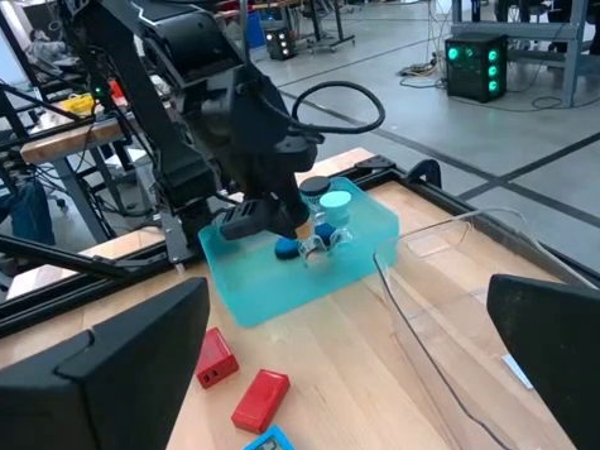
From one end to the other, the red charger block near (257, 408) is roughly 6.1 cm.
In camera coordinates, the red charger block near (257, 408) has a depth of 40.5 cm.
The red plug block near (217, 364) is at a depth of 45.5 cm.
